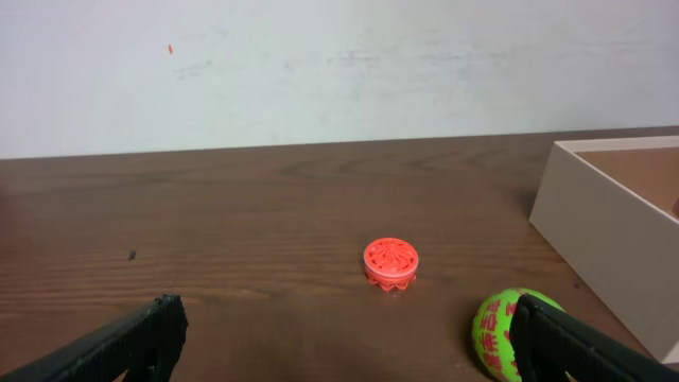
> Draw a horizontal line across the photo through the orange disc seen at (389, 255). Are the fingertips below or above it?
below
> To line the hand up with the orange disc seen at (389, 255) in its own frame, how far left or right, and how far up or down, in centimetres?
4.5 to the right, then 12.9 down
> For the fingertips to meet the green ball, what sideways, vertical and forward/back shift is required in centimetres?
10.3 to the right, then 10.5 down, then 10.3 forward
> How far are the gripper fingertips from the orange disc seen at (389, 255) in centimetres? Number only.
24.3
